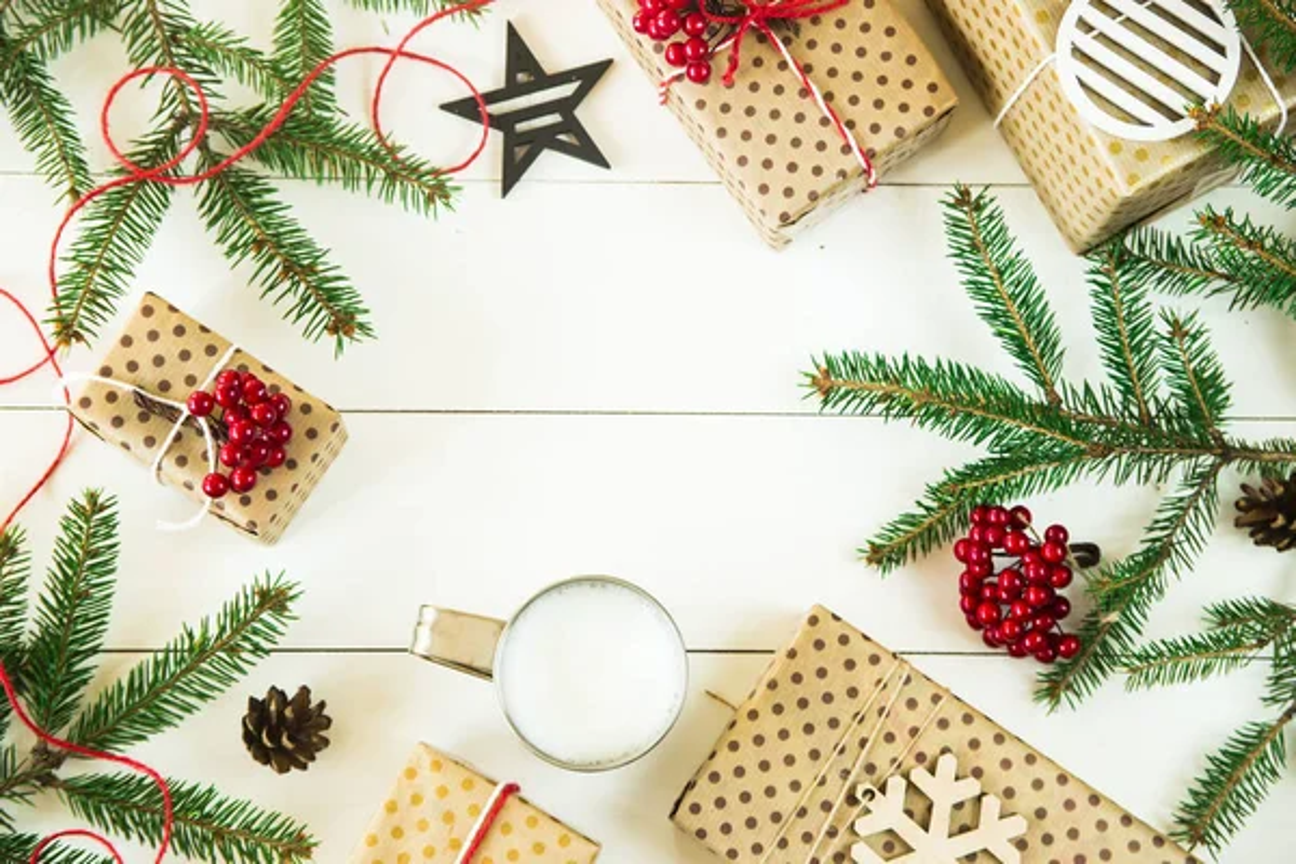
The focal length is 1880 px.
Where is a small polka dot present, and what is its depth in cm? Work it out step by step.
Location: (210, 420)
Opposite edges: (106, 353), (314, 489)
Span in pixels = sqrt((314 - 106)^2 + (489 - 353)^2) = 249 px
Physical span: about 10.5 cm
Distance from the camera = focal length * physical span / span in pixels = 1880 * 10.5 / 249 = 79.3 cm
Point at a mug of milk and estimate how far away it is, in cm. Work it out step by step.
Location: (573, 668)
Opposite edges: (415, 629), (683, 696)
Span in pixels = sqrt((683 - 415)^2 + (696 - 629)^2) = 276 px
Physical span: about 11.3 cm
Distance from the camera = focal length * physical span / span in pixels = 1880 * 11.3 / 276 = 77.0 cm
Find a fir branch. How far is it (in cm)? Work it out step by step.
Location: (1135, 588)
Opposite edges: (1053, 707), (1221, 463)
Span in pixels = sqrt((1221 - 1053)^2 + (707 - 463)^2) = 296 px
Physical span: about 12.9 cm
Distance from the camera = focal length * physical span / span in pixels = 1880 * 12.9 / 296 = 81.9 cm
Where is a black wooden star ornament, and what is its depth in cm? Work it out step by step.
Location: (536, 111)
Opposite edges: (448, 102), (610, 165)
Span in pixels = sqrt((610 - 448)^2 + (165 - 102)^2) = 174 px
Physical span: about 8.0 cm
Distance from the camera = focal length * physical span / span in pixels = 1880 * 8.0 / 174 = 86.4 cm
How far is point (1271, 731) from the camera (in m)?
0.819
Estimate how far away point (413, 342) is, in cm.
86.1
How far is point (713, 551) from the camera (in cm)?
85.2
